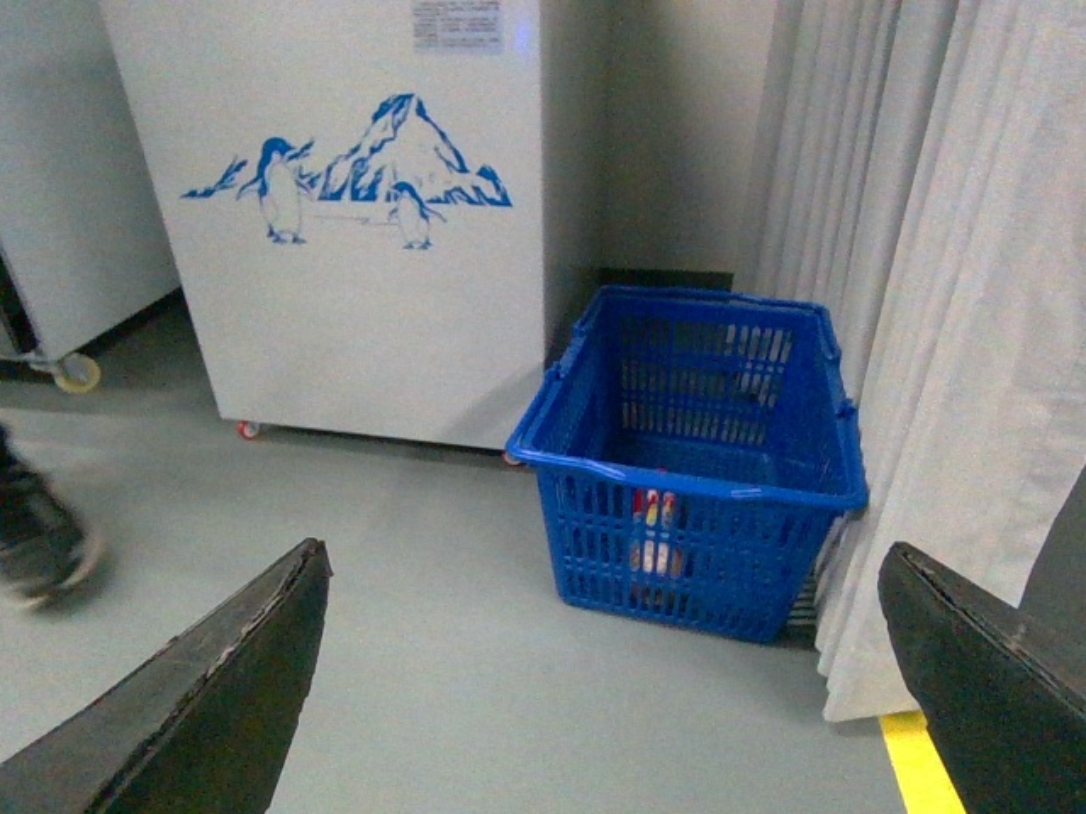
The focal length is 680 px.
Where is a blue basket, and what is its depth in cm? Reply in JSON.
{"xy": [688, 436], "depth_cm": 104.4}
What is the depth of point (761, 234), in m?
1.25
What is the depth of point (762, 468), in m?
0.99
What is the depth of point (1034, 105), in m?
0.37
